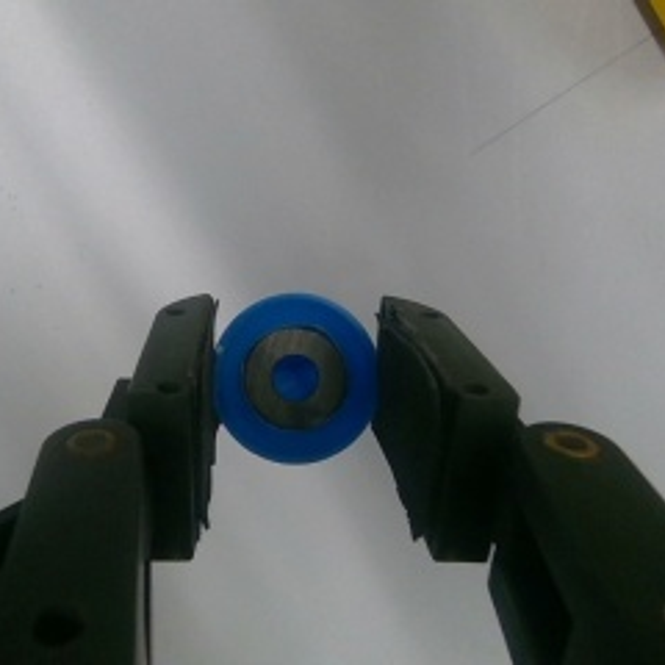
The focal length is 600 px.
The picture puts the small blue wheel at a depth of nine centimetres.
